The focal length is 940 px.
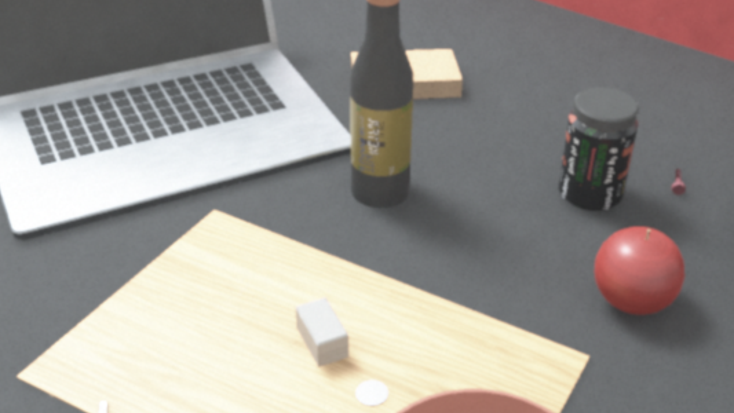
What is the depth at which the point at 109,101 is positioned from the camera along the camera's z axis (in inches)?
42.44

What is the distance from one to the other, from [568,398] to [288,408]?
224 mm

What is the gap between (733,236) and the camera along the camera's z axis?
91.0 cm

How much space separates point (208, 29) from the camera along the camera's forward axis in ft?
3.731

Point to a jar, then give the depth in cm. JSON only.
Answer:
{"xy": [598, 149], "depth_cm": 89.0}

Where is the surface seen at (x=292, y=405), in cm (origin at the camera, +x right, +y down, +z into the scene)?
(-5.8, 15.6, 74.4)

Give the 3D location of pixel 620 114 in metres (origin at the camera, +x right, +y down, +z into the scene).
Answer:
(0.242, -0.088, 0.878)

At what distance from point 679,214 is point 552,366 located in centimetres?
26.6

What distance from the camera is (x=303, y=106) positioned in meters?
1.073

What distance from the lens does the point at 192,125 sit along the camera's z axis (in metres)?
1.038

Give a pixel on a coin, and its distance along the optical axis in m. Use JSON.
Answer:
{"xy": [372, 393], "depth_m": 0.750}

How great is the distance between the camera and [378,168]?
91.5 cm

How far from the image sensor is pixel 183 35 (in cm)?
112.7

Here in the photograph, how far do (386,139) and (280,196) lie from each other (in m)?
0.136

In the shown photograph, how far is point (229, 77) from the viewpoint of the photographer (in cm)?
112.1
